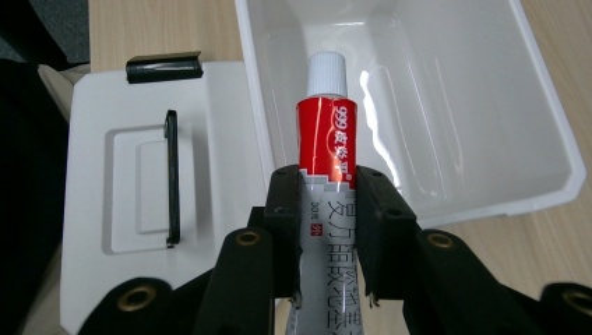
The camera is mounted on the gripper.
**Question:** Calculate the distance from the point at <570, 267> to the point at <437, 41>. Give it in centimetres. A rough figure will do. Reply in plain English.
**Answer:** My estimate is 25 centimetres.

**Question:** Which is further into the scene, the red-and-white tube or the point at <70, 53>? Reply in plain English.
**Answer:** The point at <70, 53> sits farther back.

